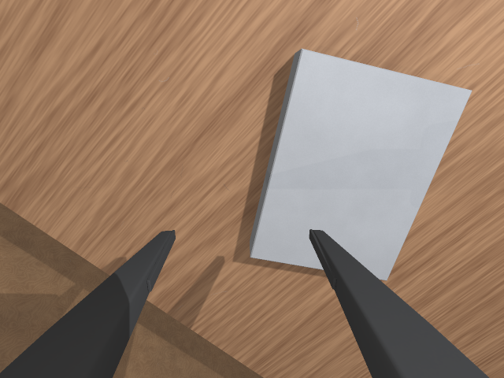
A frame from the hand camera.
The box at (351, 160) left of the gripper? (Y/N)
=> N.
Which of point (75, 184) and point (53, 28) is closer to the fingertips of the robot arm?
=> Looking at point (75, 184) and point (53, 28), the one closer to the robot's fingers is point (75, 184).
For point (215, 5), what's the left/right correction for the gripper? Answer in centimetres.
=> Laterally, point (215, 5) lies away from the gripper tips by 1.6 cm to the left.
Tell me how much farther the gripper must advance to line up with the box. Answer in centimetres.
=> In the gripper's forward direction, the gap from the tips to the box measures 6.3 cm.
